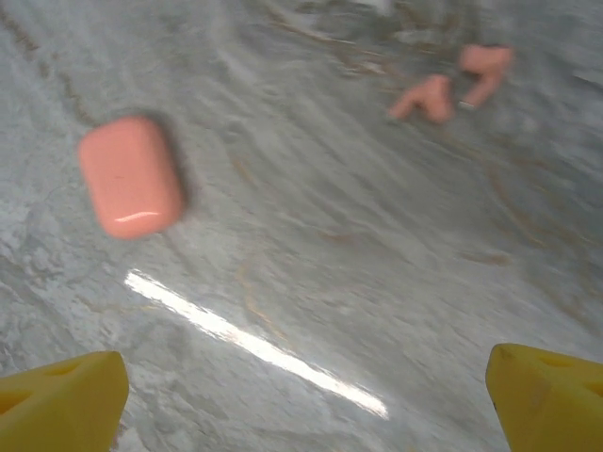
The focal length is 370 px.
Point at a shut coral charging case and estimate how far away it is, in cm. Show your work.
Pixel: (130, 186)
Edges: (115, 119), (152, 233)
Span in the image = sqrt((152 - 115)^2 + (233 - 119)^2) = 120 px
Actual span: about 6.0 cm
Distance = focal length * actual span / span in the image = 370 * 6.0 / 120 = 18.5 cm
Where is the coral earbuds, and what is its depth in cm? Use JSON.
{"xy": [429, 97], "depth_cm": 17.7}
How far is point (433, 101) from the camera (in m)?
0.177
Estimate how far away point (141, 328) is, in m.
0.205
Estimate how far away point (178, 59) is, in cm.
19.6
